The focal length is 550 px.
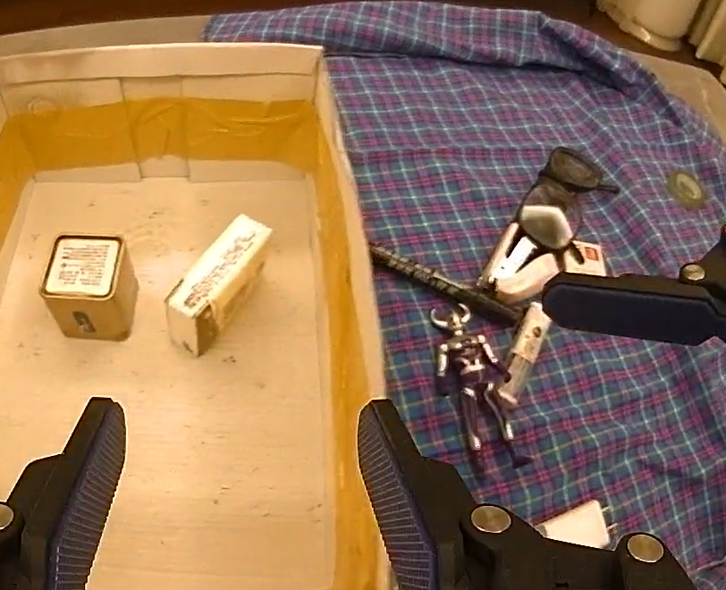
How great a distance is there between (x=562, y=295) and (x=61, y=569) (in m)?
0.121

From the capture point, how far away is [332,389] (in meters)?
0.337

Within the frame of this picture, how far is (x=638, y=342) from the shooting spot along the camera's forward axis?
1.336 feet

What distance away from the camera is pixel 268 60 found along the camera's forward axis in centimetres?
32.4

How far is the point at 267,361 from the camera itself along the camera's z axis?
0.341 m

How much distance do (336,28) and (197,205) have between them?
0.831ft

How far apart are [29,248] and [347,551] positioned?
302 mm

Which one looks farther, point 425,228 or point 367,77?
point 367,77

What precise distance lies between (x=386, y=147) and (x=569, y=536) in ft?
1.101

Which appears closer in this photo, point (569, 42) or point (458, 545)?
point (458, 545)

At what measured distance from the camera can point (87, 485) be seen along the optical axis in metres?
0.077

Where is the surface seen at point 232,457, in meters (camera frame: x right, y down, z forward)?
(-0.073, 0.095, 0.306)

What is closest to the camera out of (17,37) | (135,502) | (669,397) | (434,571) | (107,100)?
(434,571)

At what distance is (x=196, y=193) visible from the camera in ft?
1.309

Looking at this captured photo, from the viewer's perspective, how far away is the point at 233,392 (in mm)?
326

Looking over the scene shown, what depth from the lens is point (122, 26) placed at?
510 millimetres

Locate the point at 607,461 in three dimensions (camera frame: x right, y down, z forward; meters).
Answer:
(0.175, 0.114, 0.347)

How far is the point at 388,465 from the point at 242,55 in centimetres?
29.6

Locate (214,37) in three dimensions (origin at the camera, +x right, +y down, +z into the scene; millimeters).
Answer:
(-145, -268, 515)

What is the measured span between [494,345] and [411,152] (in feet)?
0.584

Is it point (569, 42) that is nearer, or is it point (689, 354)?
point (689, 354)

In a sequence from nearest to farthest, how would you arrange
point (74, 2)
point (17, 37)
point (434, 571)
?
point (434, 571), point (17, 37), point (74, 2)

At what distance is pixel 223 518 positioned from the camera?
28.6 centimetres
